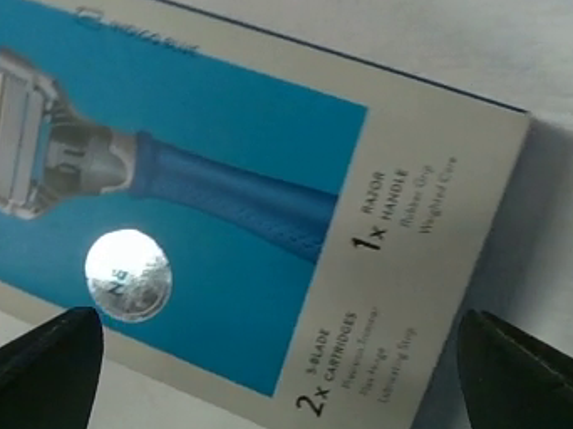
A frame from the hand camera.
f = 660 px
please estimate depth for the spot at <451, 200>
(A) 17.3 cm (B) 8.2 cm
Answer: A
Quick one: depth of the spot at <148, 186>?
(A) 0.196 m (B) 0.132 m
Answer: A
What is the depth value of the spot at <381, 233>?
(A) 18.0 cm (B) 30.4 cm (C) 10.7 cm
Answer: A
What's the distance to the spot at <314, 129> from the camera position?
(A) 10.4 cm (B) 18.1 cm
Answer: B
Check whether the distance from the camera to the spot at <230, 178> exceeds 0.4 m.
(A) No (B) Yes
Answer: A
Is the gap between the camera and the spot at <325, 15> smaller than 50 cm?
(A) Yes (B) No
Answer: A
